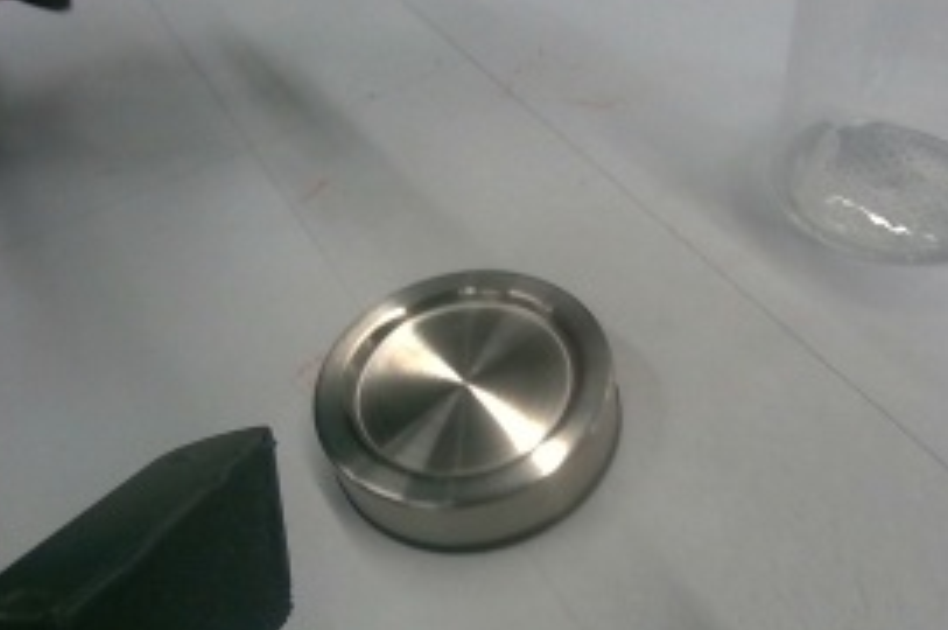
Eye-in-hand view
* **the lid width:** 7 cm
